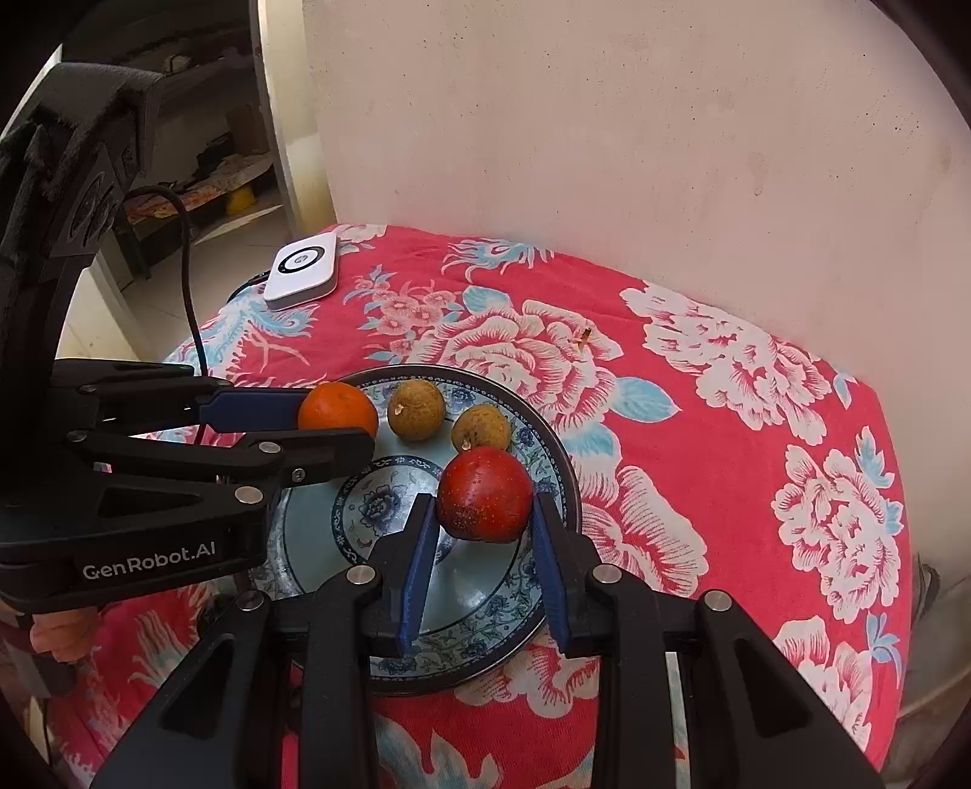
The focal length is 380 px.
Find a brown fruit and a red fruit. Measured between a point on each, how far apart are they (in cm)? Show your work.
Brown fruit: at (416, 406), depth ~ 15.6 cm
Red fruit: at (483, 488), depth ~ 10.9 cm
Gap across the image ~ 3.8 cm
Depth gap = 15.6 - 10.9 = 4.7 cm
Total distance = sqrt(gap across the image**2 + depth gap**2) = sqrt(3.8**2 + 4.7**2) = 6.0 cm
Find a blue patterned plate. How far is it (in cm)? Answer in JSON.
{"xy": [483, 609], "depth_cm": 12.2}
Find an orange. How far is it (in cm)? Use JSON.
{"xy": [335, 403], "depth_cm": 14.2}
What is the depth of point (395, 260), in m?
0.277
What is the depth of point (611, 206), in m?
0.228
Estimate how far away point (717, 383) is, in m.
0.195
